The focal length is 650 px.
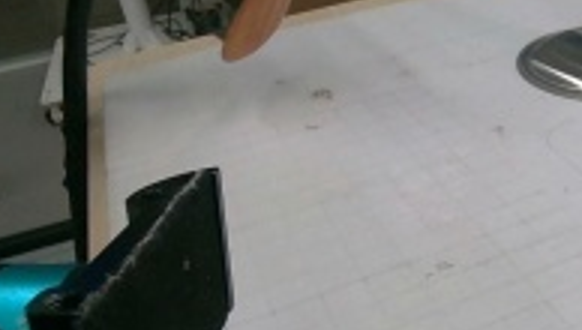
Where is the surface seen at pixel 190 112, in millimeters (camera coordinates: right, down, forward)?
(-78, -42, 549)

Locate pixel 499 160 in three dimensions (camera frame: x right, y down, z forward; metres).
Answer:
(0.132, -0.003, 0.398)

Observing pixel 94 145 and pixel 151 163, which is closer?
pixel 151 163

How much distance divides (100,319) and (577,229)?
1.020 feet

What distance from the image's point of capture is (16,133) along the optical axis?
7.263 feet

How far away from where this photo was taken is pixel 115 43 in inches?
101.14

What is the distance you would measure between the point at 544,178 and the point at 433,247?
0.091m

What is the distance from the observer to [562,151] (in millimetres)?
392

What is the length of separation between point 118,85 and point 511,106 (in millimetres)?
354

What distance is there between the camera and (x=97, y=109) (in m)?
0.587

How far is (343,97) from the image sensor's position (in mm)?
520

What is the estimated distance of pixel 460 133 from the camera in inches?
17.18

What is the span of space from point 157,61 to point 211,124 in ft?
0.565

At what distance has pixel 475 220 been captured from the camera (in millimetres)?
352

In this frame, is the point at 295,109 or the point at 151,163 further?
the point at 295,109

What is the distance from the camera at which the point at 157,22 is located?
2588mm

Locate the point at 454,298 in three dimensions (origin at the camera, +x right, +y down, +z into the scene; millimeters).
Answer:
(79, 64, 304)

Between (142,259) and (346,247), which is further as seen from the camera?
(346,247)

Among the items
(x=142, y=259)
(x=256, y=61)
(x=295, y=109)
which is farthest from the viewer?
(x=256, y=61)

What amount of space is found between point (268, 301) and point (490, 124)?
0.207 m

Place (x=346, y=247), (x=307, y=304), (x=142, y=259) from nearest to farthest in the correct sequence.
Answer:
1. (x=142, y=259)
2. (x=307, y=304)
3. (x=346, y=247)

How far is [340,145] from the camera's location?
0.455 m

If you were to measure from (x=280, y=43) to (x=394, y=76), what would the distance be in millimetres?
155
